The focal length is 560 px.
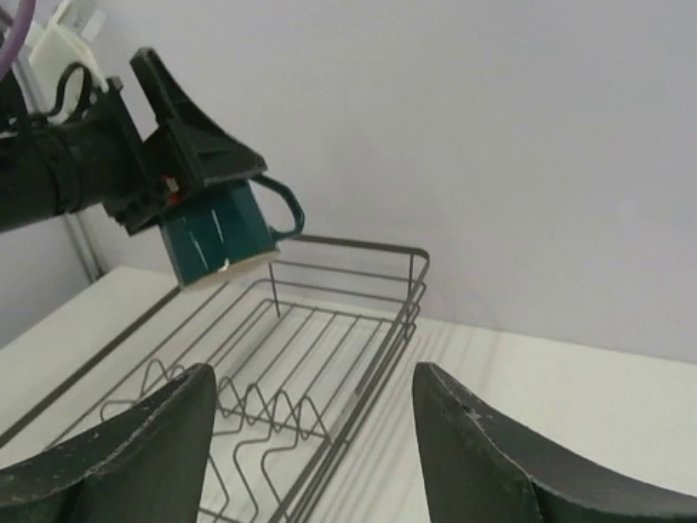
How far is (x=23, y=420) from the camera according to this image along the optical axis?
1.793 ft

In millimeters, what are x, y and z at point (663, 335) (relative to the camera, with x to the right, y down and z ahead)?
(324, 76, 580)

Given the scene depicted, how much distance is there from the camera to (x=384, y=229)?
66.3 centimetres

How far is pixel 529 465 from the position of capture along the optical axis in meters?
0.081

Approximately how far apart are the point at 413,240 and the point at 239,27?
0.301 m

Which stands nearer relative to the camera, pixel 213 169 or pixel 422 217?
pixel 213 169

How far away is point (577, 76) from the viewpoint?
50.3 centimetres

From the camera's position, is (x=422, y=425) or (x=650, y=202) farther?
(x=650, y=202)

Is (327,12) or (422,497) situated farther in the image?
(327,12)

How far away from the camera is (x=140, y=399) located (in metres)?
0.615

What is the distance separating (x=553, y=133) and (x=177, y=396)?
501 millimetres

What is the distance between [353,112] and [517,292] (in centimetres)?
26.6

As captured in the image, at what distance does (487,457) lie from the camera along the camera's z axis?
0.280ft

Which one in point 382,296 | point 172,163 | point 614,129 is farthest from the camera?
point 382,296

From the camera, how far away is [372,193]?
64.7 cm

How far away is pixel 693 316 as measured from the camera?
55.8 centimetres

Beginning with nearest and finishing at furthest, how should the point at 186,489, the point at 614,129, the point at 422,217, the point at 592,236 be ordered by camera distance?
the point at 186,489 → the point at 614,129 → the point at 592,236 → the point at 422,217

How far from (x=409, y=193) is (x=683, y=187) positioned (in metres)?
0.259

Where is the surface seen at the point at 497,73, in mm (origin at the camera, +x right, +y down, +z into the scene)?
(136, -171, 528)

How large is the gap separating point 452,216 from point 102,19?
15.03 inches

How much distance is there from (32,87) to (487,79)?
0.547 m

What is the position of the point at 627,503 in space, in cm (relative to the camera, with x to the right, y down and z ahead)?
(3.1, 2.7, 6.2)

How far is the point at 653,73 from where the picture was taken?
0.477 m
